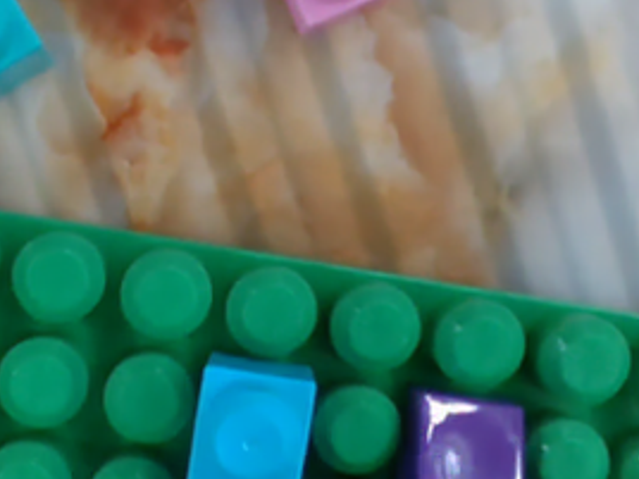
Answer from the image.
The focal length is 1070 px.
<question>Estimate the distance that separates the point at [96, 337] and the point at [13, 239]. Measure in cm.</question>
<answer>It comes to 3.9 cm.</answer>
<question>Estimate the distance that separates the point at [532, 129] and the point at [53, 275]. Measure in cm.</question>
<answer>It comes to 16.8 cm.</answer>
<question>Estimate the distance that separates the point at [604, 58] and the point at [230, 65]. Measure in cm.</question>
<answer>It comes to 12.5 cm.</answer>
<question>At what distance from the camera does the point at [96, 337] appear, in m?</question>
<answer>The depth is 0.320 m.</answer>
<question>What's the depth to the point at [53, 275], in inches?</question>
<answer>That's 11.9 in.</answer>
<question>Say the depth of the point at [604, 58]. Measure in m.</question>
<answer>Depth: 0.372 m.</answer>
